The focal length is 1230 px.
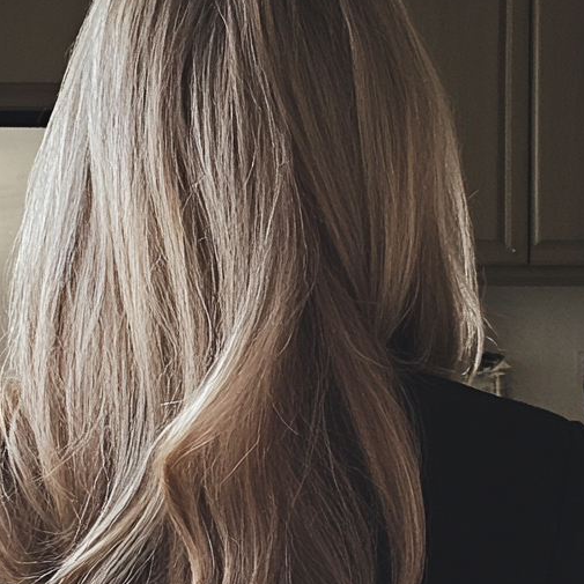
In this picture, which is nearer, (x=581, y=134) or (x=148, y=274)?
(x=148, y=274)

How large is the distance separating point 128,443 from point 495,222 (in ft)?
8.85

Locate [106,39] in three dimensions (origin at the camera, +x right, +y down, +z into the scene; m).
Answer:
(-0.10, -0.14, 0.70)

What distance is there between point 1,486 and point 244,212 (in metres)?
0.19

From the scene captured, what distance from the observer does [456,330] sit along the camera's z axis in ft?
2.30

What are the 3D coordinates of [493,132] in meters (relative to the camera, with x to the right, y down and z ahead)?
(0.52, -0.42, 3.25)

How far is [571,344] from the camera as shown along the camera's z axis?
142 inches

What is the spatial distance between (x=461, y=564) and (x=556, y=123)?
107 inches

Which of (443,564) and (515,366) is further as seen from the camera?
(515,366)

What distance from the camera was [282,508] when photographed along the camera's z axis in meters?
0.64

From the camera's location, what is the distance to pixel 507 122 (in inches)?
128

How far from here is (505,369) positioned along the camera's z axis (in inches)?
138

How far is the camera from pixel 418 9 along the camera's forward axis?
3.24m

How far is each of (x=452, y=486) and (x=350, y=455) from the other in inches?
2.3

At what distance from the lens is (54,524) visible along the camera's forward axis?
2.14 feet

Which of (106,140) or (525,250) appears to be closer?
(106,140)

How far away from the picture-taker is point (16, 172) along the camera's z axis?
9.92 ft

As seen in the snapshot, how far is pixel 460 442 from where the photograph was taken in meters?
0.67

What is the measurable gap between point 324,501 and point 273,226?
5.8 inches

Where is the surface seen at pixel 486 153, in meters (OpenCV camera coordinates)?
(0.51, -0.36, 3.25)

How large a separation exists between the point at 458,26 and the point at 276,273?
272 centimetres
